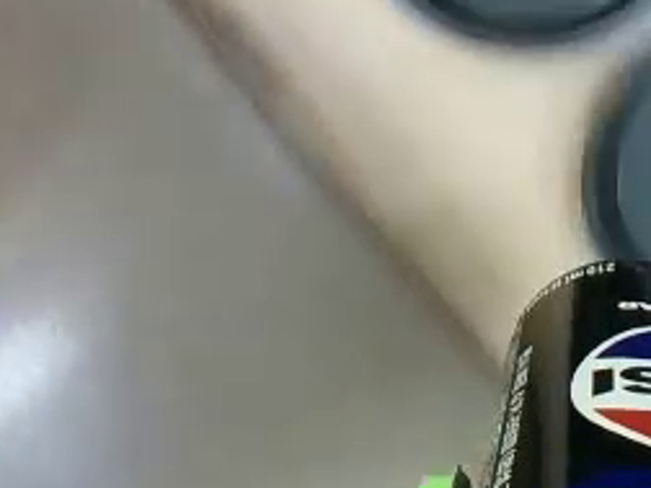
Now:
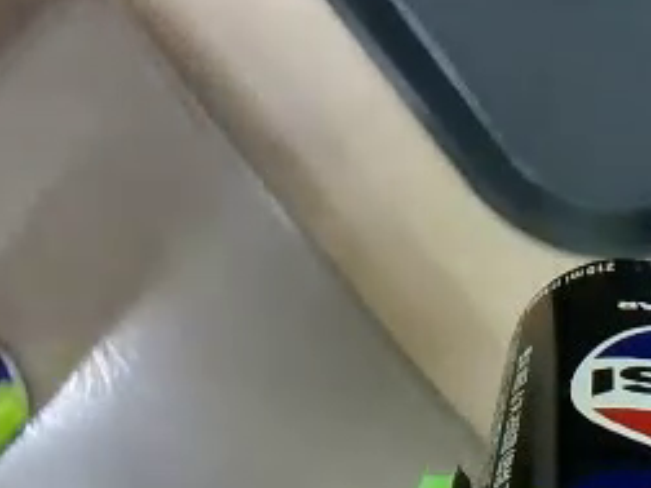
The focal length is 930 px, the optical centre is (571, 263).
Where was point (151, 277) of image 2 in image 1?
[79, 108]
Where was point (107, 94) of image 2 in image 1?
out of view
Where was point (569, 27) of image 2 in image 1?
out of view
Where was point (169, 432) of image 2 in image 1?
[90, 277]
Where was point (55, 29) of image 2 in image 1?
out of view
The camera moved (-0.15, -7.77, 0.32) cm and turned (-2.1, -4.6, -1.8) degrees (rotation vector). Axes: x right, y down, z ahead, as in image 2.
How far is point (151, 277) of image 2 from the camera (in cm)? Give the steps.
Same point in image 1: (79, 108)
Lens distortion: too large to triangulate
Estimated depth ≈ 31.0 cm
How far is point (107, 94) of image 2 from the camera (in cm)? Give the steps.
Same point in image 1: out of view, so can't triangulate
Estimated depth ≈ 28.4 cm
